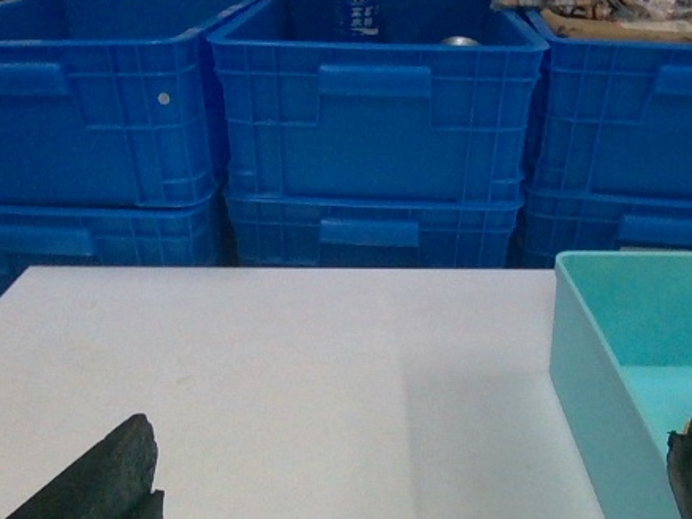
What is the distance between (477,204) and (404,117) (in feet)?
0.387

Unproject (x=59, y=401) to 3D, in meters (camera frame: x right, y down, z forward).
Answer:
(-0.213, 0.106, 0.479)

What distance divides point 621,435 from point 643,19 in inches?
24.50

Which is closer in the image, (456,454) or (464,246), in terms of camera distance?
(456,454)

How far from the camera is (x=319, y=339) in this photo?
0.539m

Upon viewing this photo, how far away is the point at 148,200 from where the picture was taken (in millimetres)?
630

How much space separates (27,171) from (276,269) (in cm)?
25.6

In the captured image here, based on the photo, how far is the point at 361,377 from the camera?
1.624 feet

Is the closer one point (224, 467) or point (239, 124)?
point (224, 467)

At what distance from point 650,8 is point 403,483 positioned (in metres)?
0.678

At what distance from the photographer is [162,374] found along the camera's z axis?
50.6cm

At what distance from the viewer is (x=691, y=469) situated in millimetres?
96

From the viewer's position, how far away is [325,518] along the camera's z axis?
377 mm

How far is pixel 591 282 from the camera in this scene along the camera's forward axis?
460 millimetres

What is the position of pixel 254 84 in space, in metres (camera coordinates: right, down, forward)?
(-0.086, -0.164, 0.610)

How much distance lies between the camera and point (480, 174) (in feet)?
2.101

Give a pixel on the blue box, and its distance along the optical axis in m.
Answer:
(605, 405), 0.355 m

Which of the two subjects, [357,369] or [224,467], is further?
[357,369]
